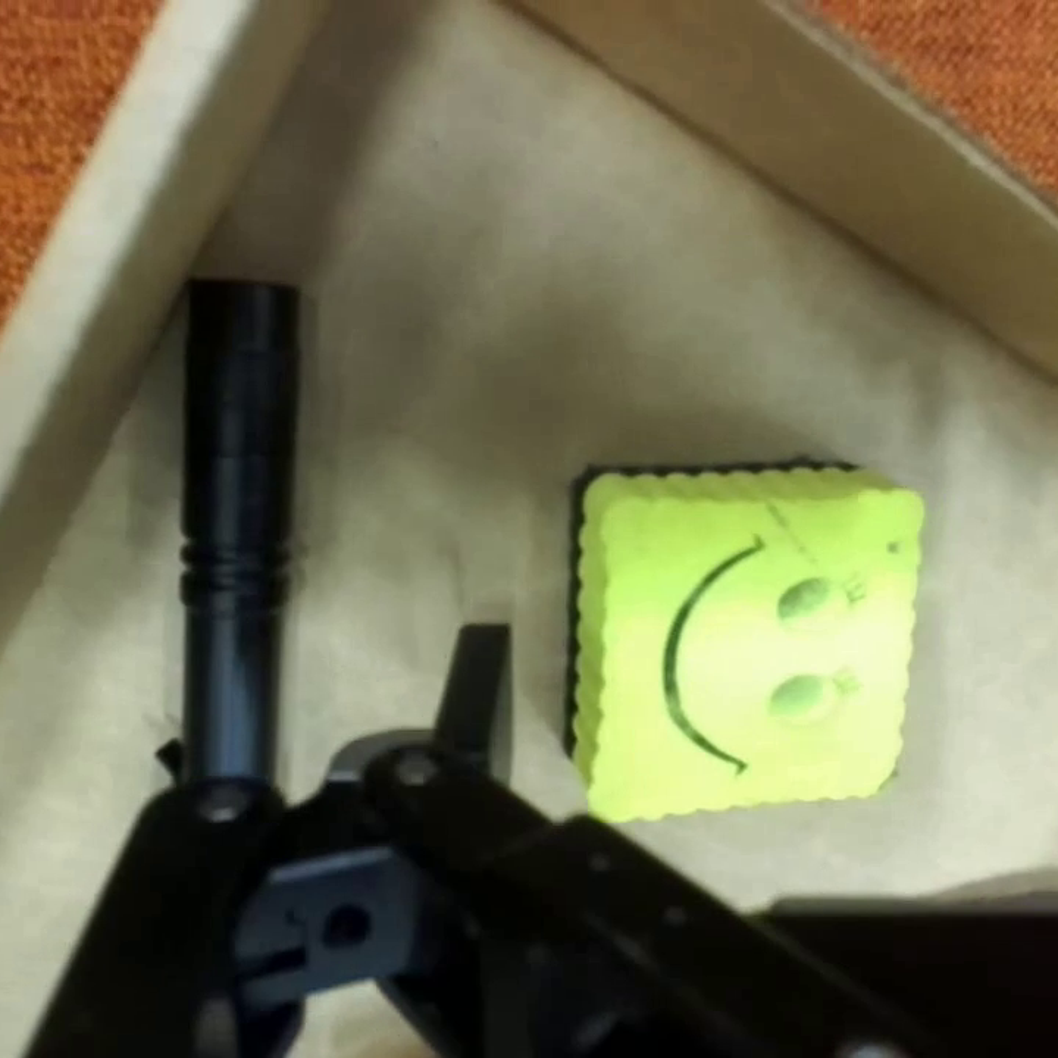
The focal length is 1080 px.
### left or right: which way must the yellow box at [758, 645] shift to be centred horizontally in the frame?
left

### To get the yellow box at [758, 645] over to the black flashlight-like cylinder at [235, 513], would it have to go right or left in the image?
left

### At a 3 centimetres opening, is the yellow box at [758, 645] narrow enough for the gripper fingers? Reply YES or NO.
NO

